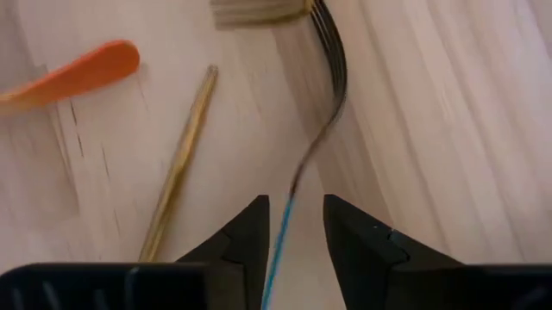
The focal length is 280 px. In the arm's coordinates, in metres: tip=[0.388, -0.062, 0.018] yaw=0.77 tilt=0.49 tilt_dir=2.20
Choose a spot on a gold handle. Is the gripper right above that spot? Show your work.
Gold handle: pixel (177, 172)
Where the gripper would land: (292, 201)
Offset right in the picture ≈ -0.053 m
Offset up in the picture ≈ 0.013 m
Picture right, in the arm's axes = (cos(yaw), sin(yaw)) = (cos(0.77), sin(0.77)) = (0.718, 0.696)
Picture up, in the arm's axes = (-sin(yaw), cos(yaw)) = (-0.696, 0.718)
Move = offset right × picture right + offset up × picture up = -0.053 × (0.718, 0.696) + 0.013 × (-0.696, 0.718) = (-0.047, -0.028) m
Goal = tip + move = (0.388, -0.062) + (-0.047, -0.028) = (0.341, -0.090) m
Distance to move = √((-0.047)² + (-0.028)²) = 0.055 m
Lined up (within 0.02 m)? 0.055 ≥ 0.02, so no
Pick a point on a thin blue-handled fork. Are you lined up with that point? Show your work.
Thin blue-handled fork: pixel (301, 172)
Where the gripper would land: (292, 201)
Offset right in the picture ≈ 0.005 m
Offset up in the picture ≈ 0.014 m
Picture right, in the arm's axes = (cos(yaw), sin(yaw)) = (cos(0.77), sin(0.77)) = (0.718, 0.696)
Picture up, in the arm's axes = (-sin(yaw), cos(yaw)) = (-0.696, 0.718)
Move = offset right × picture right + offset up × picture up = 0.005 × (0.718, 0.696) + 0.014 × (-0.696, 0.718) = (-0.006, 0.014) m
Goal = tip + move = (0.388, -0.062) + (-0.006, 0.014) = (0.382, -0.048) m
Distance to move = √((-0.006)² + 0.014²) = 0.015 m
Lined up (within 0.02 m)? 0.015 < 0.02, so yes
